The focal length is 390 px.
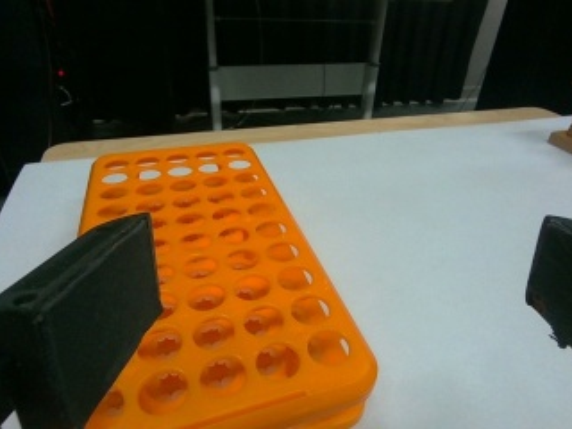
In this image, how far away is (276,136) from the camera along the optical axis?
0.528 m

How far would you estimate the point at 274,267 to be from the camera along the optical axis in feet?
0.687

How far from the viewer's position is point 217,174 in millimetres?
295

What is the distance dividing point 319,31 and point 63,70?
121.3 cm

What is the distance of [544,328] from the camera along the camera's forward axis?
0.238m

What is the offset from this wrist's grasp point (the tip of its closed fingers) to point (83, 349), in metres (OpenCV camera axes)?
(-0.049, 0.015, -0.047)

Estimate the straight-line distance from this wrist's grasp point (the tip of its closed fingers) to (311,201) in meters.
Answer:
0.246

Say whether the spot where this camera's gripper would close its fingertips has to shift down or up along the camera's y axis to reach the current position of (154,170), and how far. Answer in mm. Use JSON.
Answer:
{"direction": "up", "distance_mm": 41}

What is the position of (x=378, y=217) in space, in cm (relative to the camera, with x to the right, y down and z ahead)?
(8.1, 0.2, 33.9)

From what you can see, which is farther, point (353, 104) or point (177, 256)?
point (353, 104)

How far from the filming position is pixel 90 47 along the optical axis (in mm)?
1720

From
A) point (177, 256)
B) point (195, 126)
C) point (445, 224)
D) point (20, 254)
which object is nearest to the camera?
point (177, 256)

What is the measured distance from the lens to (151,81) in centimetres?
163.1

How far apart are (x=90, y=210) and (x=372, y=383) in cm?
19.7

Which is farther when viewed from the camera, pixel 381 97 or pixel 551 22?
pixel 381 97

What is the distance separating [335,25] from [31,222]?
78.35 inches

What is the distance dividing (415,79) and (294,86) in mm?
982

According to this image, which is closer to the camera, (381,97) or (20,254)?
(20,254)

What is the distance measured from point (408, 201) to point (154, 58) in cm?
148.0

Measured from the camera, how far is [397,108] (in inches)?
96.35

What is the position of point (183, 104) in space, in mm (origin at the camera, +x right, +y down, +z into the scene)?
(-547, -589, 2108)

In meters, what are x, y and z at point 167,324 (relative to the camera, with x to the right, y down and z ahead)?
(-0.053, 0.049, 0.177)

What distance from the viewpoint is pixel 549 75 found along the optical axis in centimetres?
119.8

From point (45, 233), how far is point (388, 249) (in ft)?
0.872

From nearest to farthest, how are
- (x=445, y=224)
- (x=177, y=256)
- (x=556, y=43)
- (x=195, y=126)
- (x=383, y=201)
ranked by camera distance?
(x=177, y=256)
(x=445, y=224)
(x=383, y=201)
(x=556, y=43)
(x=195, y=126)

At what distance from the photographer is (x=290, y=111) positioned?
2.329m

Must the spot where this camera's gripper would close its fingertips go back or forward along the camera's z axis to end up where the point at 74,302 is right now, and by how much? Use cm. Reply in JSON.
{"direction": "back", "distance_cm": 4.9}
